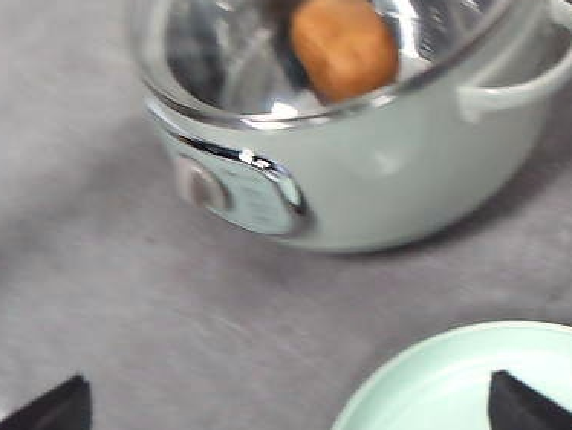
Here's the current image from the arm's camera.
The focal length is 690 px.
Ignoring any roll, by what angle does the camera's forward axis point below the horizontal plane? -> 50°.
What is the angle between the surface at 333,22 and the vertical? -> 84°.
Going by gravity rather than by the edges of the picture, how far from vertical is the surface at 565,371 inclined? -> 67°.
